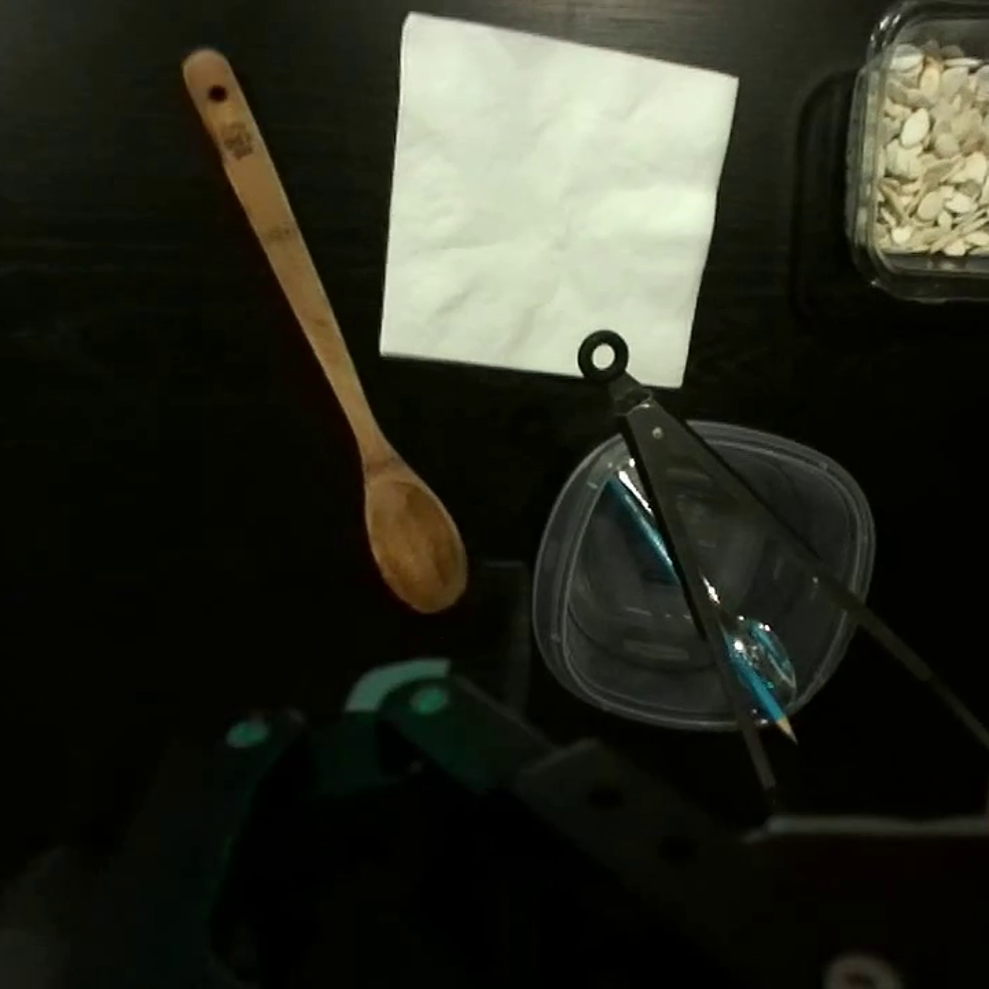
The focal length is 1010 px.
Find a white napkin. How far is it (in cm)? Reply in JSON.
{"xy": [556, 194], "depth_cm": 51.9}
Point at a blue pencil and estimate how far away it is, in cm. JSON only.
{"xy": [757, 688], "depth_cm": 52.3}
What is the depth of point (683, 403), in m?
0.56
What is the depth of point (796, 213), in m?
0.55
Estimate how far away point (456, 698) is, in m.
0.12
